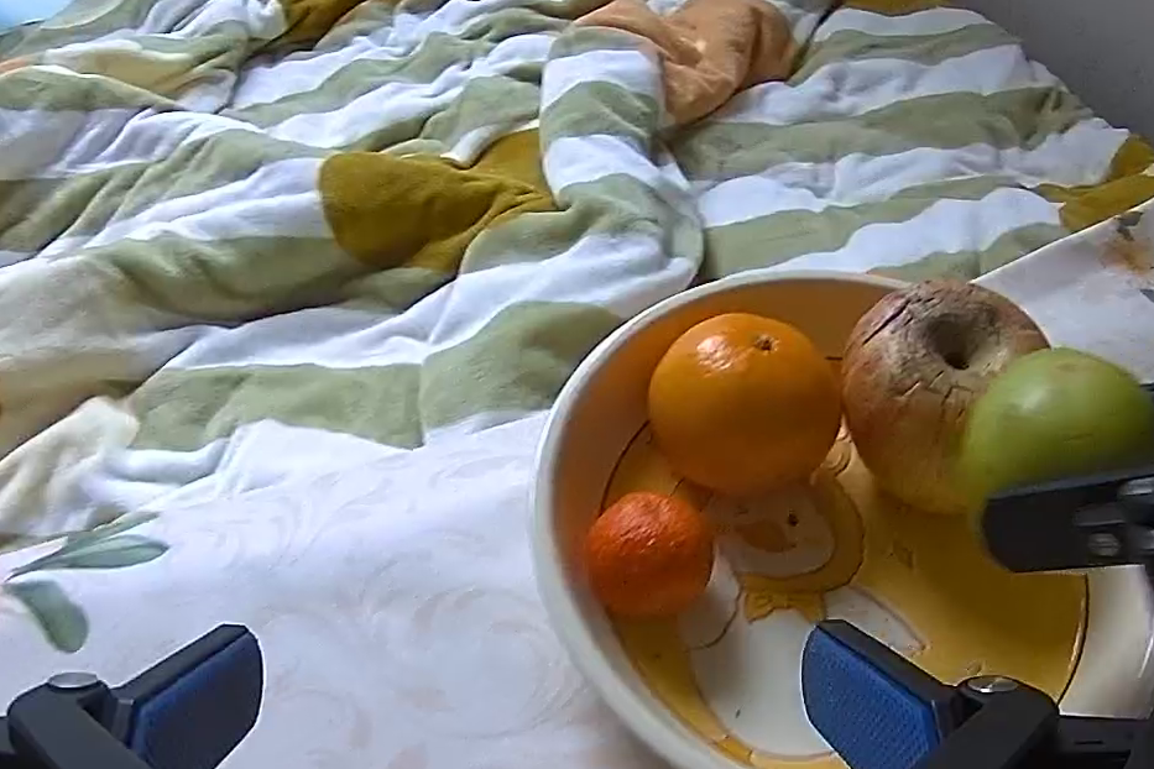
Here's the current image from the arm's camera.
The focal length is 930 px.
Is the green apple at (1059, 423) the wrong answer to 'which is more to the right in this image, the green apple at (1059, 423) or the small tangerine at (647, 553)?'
No

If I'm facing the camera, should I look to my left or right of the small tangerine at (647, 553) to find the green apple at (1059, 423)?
Left

